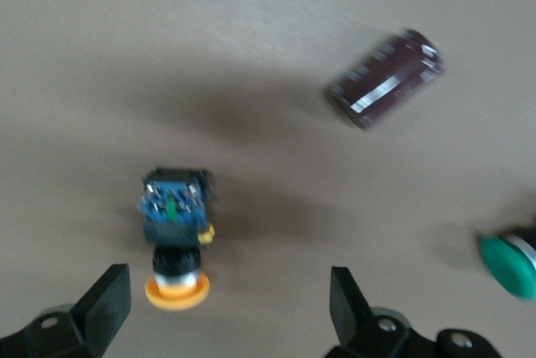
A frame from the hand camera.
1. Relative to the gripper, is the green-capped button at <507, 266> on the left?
no
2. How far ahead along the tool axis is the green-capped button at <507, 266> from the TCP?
Still 1.4 in.
